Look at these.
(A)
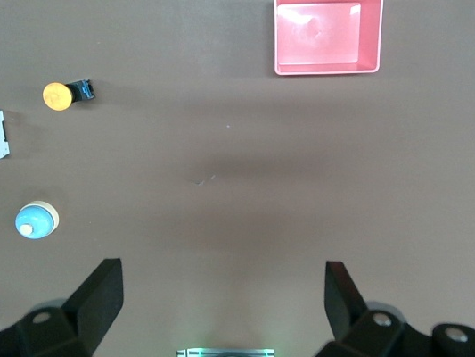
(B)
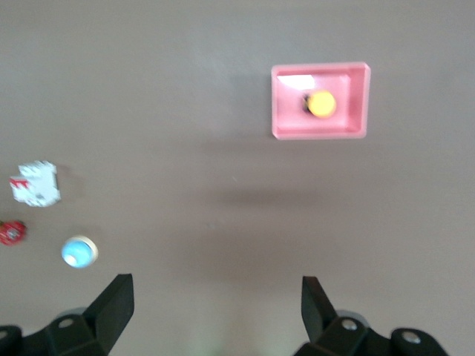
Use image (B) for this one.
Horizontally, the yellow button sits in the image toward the right.
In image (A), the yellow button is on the left.
